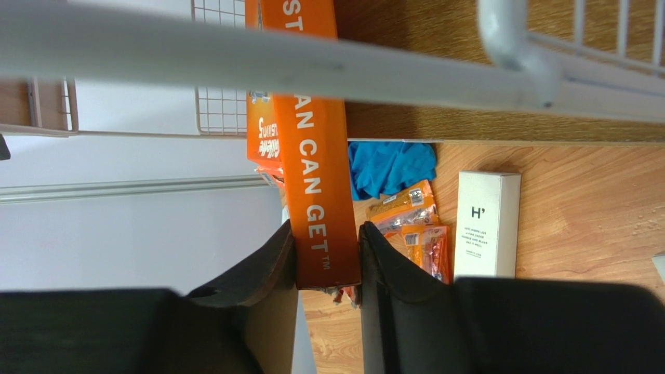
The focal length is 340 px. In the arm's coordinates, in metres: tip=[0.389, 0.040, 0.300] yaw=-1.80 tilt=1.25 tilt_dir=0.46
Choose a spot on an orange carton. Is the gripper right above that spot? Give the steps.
Orange carton: at (312, 156)
Where the gripper would land: (631, 194)
Gap right in the image ~ 0.029 m (measured parallel to the ground, though from here the point appears left of the landing spot)
Gap up in the image ~ 0.029 m
Image right, in the arm's axes = (cos(yaw), sin(yaw)) = (cos(-1.80), sin(-1.80)) = (-0.227, -0.974)
Image up, in the arm's axes = (-sin(yaw), cos(yaw)) = (0.974, -0.227)
Move = gap right * image right + gap up * image up = 0.029 * (-0.227, -0.974) + 0.029 * (0.974, -0.227) = (0.022, -0.035) m
Target = tip + move = (0.389, 0.040) + (0.022, -0.035) = (0.411, 0.005) m
Distance to move = sqrt(0.022**2 + (-0.035)**2) = 0.041 m
Lined up (within 0.02 m)? 0.041 >= 0.02, so no
